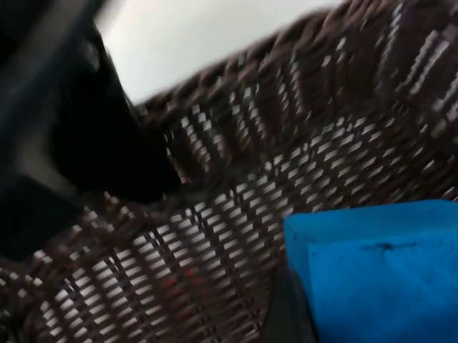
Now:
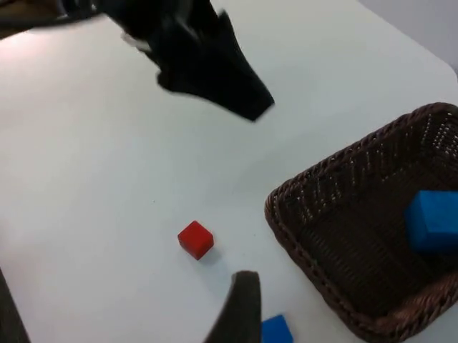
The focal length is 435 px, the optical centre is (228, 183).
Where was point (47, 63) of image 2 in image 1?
out of view
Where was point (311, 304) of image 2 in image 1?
out of view
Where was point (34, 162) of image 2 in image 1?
out of view
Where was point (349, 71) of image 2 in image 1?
out of view
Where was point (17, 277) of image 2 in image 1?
out of view
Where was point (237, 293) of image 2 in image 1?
on the gripper
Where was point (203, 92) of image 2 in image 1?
moved
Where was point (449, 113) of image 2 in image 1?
out of view
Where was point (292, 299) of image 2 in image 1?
out of view
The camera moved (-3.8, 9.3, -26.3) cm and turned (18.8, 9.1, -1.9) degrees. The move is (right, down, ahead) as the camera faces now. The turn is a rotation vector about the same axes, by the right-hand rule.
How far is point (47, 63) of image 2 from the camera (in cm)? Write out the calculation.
Same point in image 1: out of view, so can't triangulate
Depth ≈ 69.2 cm
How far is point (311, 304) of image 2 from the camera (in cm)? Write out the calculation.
Same point in image 1: out of view, so can't triangulate
Depth ≈ 47.5 cm
